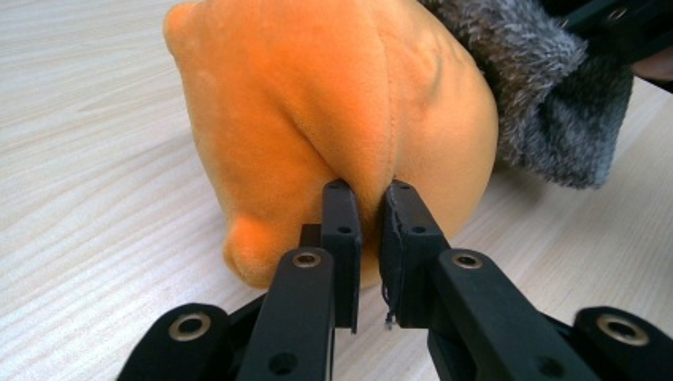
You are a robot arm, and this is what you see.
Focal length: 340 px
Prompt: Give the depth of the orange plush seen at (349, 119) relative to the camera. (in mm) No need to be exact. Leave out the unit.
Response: 93

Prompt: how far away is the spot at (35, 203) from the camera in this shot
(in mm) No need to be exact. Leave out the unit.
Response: 169

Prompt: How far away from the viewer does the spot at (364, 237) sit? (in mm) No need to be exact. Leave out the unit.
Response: 101

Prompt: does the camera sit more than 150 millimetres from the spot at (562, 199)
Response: yes

